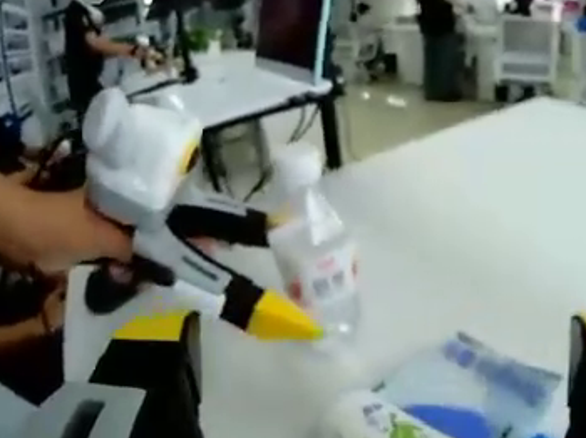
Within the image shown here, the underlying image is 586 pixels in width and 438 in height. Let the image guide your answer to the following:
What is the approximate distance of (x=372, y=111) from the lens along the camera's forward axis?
3399 mm

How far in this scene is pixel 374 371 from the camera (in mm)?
267

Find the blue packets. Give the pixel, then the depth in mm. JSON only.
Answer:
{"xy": [489, 423], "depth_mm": 191}

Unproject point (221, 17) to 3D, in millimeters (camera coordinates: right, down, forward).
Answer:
(-1164, -2783, 4433)

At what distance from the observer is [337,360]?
28.5 centimetres

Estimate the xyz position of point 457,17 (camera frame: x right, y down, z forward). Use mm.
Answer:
(1584, -2012, 2837)

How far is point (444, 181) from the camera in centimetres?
49.7

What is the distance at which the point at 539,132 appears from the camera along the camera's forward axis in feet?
1.92

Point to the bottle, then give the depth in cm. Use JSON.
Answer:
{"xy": [313, 256], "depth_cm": 23.9}

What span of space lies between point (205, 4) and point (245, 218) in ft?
17.15

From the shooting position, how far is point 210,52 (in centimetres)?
260.0

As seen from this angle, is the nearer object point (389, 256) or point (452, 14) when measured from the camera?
point (389, 256)

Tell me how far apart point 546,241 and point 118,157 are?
42.5 centimetres

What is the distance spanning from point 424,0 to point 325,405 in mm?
3700

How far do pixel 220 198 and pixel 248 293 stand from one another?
99mm

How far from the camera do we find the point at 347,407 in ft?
0.59

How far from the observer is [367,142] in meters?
2.71

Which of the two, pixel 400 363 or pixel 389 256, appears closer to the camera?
pixel 400 363

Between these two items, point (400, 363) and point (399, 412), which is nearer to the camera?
point (399, 412)
